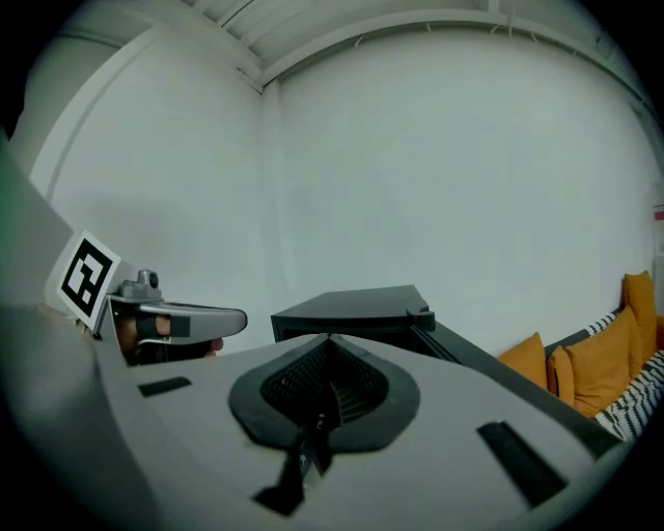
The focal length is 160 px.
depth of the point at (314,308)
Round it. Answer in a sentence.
The distance between the lens and the point at (314,308) is 0.43m.
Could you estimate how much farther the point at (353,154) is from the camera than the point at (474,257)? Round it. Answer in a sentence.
Seen from the camera, the point at (353,154) lies further off than the point at (474,257) by about 0.18m.
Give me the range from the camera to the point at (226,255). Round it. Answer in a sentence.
In this image, the depth of the point at (226,255) is roughly 0.64m.
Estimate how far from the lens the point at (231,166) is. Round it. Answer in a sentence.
From the look of it, the point at (231,166) is 0.68m from the camera.
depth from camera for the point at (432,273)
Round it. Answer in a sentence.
The scene depth at the point at (432,273) is 0.54m.
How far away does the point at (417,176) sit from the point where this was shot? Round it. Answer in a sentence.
From the viewpoint of this photo, the point at (417,176) is 0.54m away.
